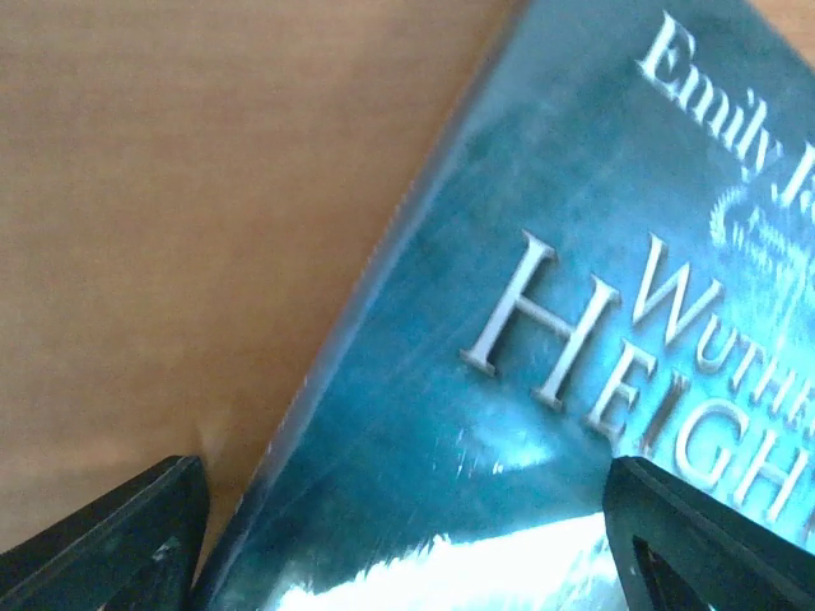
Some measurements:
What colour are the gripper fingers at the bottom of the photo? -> The gripper fingers are black.
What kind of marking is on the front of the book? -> Pale printed lettering
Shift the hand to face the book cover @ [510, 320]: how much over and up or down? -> I'd say 1.9 cm right and 3.1 cm up.
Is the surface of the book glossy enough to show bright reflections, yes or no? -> Yes
